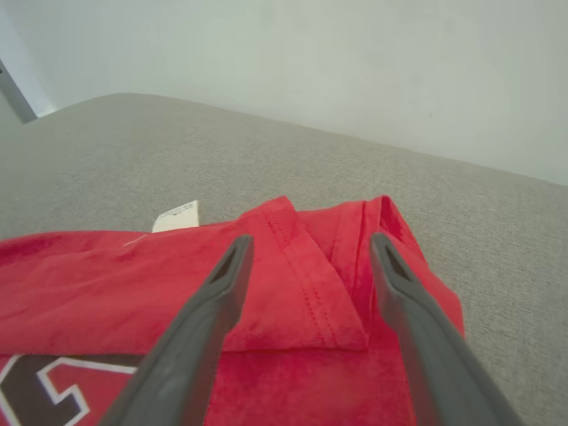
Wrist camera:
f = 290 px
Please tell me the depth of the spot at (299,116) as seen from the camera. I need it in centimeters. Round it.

about 54 cm

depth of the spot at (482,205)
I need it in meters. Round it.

about 0.20 m

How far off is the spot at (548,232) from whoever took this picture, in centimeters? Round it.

about 17 cm

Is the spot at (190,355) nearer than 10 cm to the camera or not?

yes

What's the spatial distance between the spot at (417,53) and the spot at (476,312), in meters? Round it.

about 0.37 m

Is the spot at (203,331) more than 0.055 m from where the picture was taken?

yes

